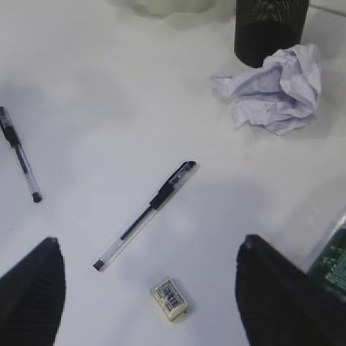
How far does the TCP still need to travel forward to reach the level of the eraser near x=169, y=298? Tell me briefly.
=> 15.6cm from the fingertips.
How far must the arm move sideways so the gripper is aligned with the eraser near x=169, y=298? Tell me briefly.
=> Should be 2.2cm to the right.
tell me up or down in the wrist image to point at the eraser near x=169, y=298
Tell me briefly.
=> Direction: down.
